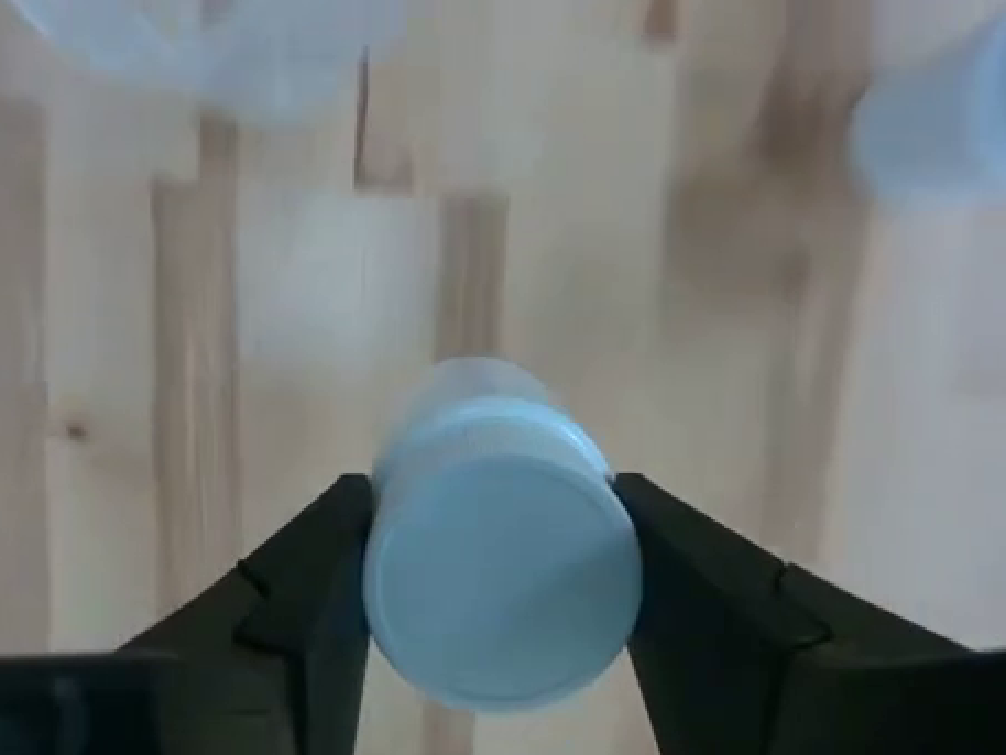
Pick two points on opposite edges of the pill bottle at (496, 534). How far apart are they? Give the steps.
Real span: about 3.3 cm
Edge pixels: (370, 534), (635, 534)
Apparent span = 635 - 370 = 265 px
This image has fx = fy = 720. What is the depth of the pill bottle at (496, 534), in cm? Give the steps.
Distance from the camera = focal length * real span / apparent span = 720 * 3.3 / 265 = 9.0 cm
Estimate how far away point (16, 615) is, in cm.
21.5
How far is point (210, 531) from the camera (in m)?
0.213
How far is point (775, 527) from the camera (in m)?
0.213
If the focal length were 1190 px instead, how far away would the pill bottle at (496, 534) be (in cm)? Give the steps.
Distance from the camera = focal length * real span / apparent span = 1190 * 3.3 / 265 = 14.8 cm
